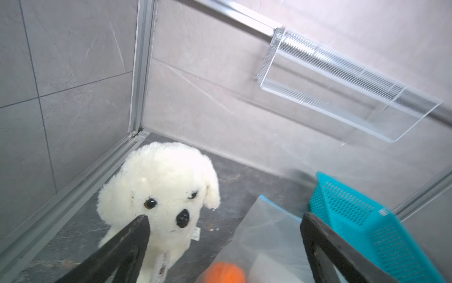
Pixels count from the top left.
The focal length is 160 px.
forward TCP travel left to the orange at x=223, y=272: 0.060 m
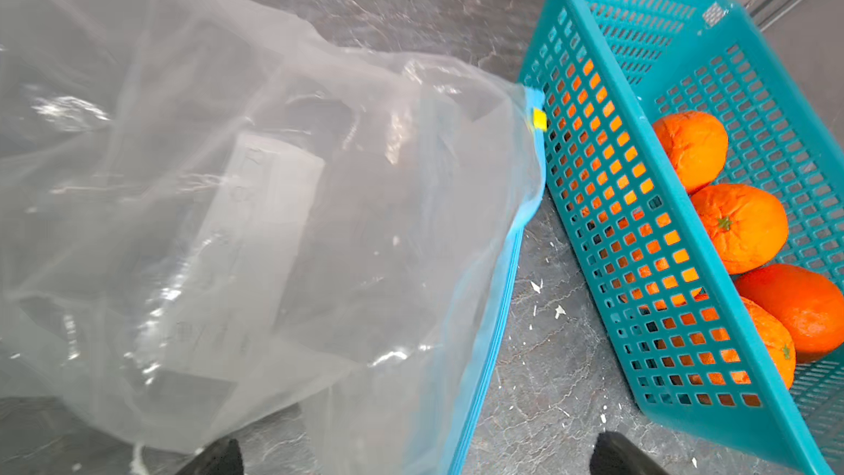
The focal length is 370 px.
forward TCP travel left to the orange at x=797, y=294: 0.171 m
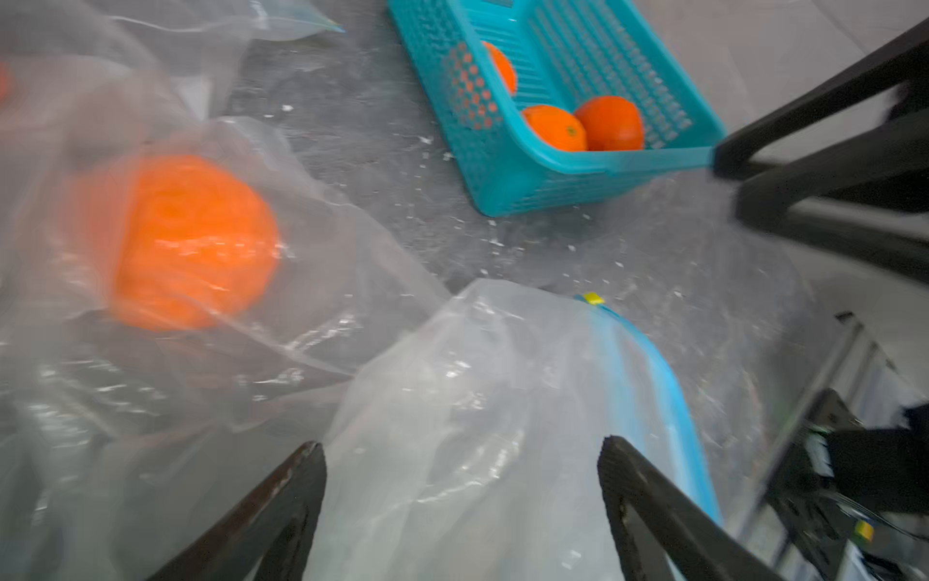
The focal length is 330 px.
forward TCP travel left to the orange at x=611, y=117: 0.272 m
